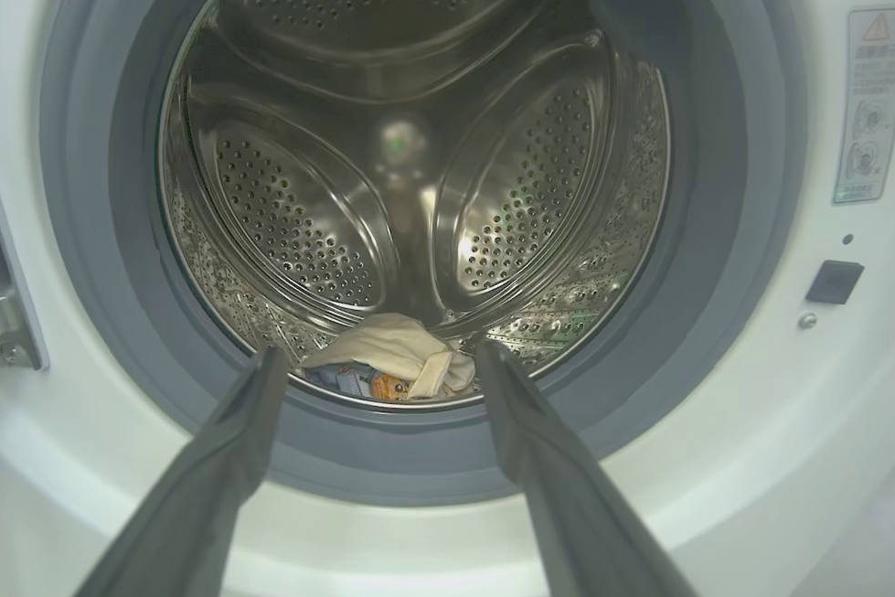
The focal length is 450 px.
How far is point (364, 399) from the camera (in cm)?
33.8
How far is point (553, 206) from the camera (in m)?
0.553
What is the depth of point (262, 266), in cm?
57.3
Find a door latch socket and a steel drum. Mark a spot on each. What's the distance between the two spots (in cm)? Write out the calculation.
Door latch socket: at (834, 282), depth ~ 21.5 cm
Steel drum: at (322, 214), depth ~ 54.9 cm
Gap in the image plane ~ 32.1 cm
Depth gap = 54.9 - 21.5 = 33.4 cm
Straight-line distance = sqrt(gap in the image plane**2 + depth gap**2) = sqrt(32.1**2 + 33.4**2) = 46.3 cm
